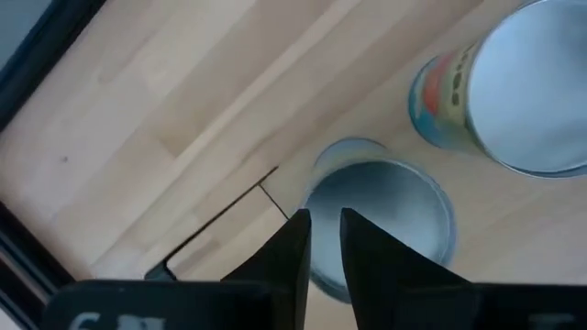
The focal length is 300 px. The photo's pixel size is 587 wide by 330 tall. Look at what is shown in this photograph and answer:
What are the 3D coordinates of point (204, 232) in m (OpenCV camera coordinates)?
(-0.095, 0.066, 0.306)

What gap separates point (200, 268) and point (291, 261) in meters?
0.28

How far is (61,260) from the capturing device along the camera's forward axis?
0.33m

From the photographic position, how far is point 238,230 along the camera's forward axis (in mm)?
301

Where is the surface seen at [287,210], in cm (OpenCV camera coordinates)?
(-0.9, 4.1, 29.0)

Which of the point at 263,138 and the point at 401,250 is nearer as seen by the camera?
the point at 401,250

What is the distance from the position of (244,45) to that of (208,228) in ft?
0.60

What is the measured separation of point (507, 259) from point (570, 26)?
8.21 inches

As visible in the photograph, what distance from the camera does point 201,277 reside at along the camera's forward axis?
31.5cm

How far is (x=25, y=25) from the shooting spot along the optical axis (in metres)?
0.28

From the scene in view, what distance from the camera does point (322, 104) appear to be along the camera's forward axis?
26.9 centimetres

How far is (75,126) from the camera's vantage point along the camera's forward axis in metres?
0.30

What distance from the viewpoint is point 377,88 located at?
0.857 ft

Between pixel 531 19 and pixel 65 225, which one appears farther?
pixel 65 225

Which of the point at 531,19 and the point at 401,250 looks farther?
the point at 531,19

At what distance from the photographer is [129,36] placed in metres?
0.28

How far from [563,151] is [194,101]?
0.884 feet
